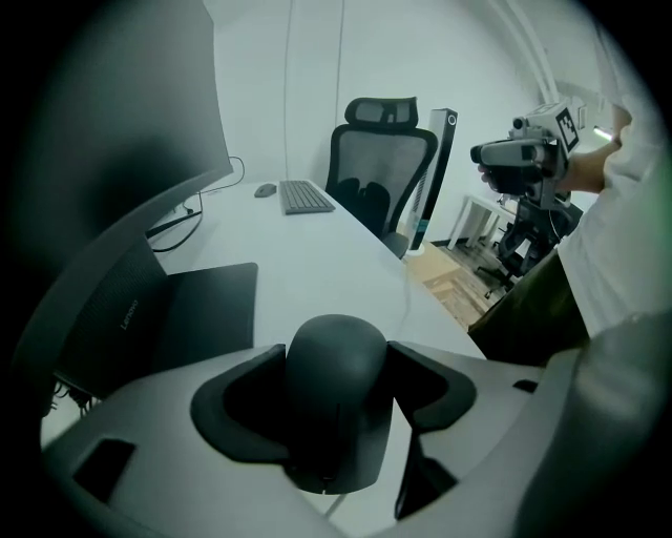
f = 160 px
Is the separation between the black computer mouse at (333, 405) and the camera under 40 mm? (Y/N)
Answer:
N
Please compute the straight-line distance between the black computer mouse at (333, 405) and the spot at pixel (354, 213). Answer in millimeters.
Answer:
805
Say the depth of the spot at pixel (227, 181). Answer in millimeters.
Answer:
746
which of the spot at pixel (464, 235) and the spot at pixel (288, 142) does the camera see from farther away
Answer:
spot at pixel (464, 235)
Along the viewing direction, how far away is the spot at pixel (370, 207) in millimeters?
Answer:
724
